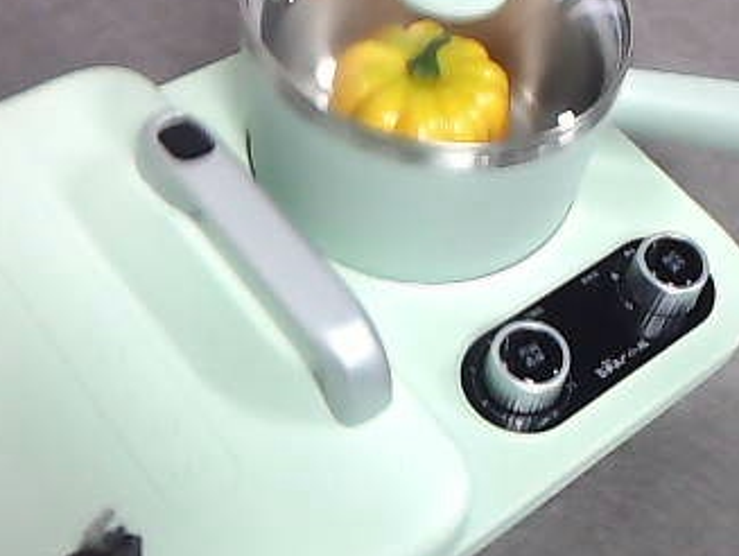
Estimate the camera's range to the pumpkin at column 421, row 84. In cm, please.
43.4 cm
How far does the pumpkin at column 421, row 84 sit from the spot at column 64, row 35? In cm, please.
24.2 cm
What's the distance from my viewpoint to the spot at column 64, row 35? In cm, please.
58.2 cm
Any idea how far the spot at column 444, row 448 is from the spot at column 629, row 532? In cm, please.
13.0 cm
